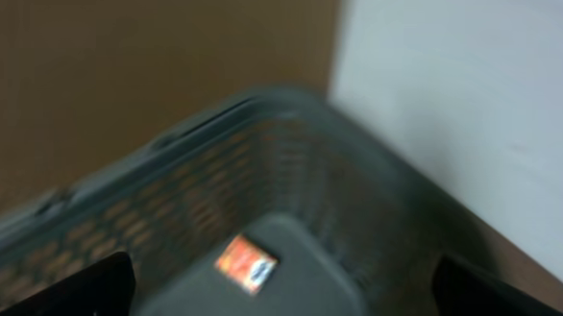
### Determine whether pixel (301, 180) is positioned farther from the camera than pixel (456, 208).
yes

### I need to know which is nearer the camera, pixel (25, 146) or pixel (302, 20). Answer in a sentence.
That's pixel (25, 146).

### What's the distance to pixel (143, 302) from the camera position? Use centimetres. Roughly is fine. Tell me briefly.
45 cm or so.

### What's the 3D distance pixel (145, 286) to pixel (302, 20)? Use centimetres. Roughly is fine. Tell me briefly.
Roughly 46 cm in a straight line.

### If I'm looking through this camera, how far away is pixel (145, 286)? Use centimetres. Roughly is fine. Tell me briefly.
Estimated at 43 cm.

